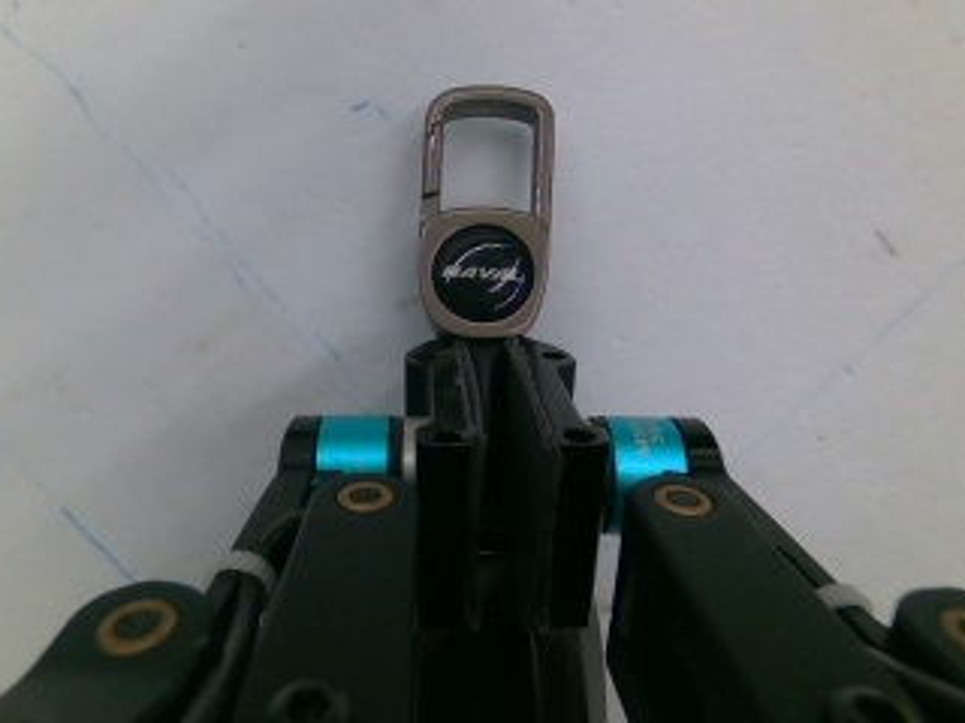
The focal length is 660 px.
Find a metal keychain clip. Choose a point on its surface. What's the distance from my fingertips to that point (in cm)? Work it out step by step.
Where the fingertips would meet: at (475, 405), depth ≈ 11.4 cm
Metal keychain clip: at (484, 245), depth ≈ 8.9 cm
Ahead = object depth - fingertip depth = 8.9 - 11.4 = -2.5 cm
Right of the fingertips ≈ -0.1 cm
Down from the fingertips ≈ -2.3 cm
Total distance = √(ahead² + right² + down²) = √((-2.5)² + (-0.1)² + (-2.3)²) = 3.4 cm
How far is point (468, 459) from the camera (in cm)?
7.7
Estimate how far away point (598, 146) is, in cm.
11.6
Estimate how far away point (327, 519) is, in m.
0.069
